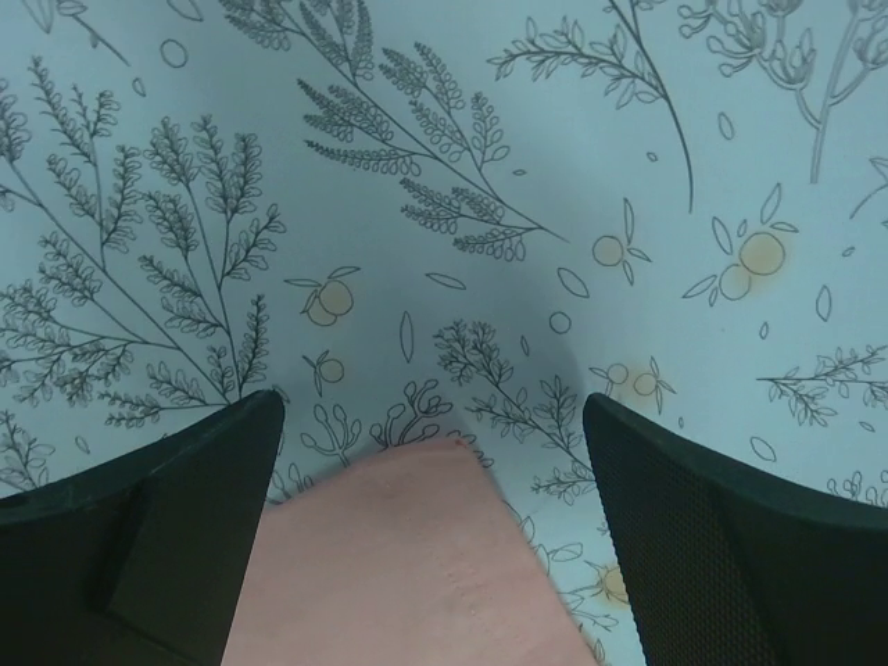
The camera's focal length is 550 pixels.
<question>Robot, is the cloth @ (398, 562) under 10 centimeters from your finger tips?</question>
<answer>Yes</answer>
